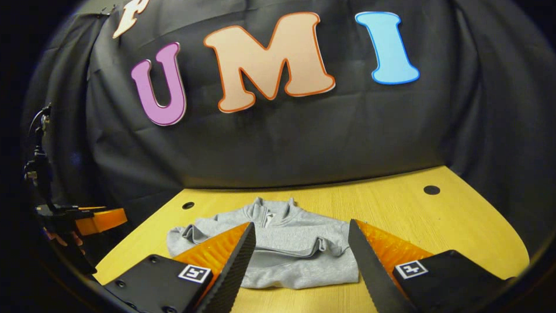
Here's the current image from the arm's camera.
The straight-line distance between the surface at (270, 30) and the surface at (248, 158) is 0.49 m.
The straight-line distance between the surface at (362, 98) and the surface at (197, 111) is 0.55 m.
The straight-line distance between the surface at (243, 100) and the surface at (181, 50) is 0.34 m.
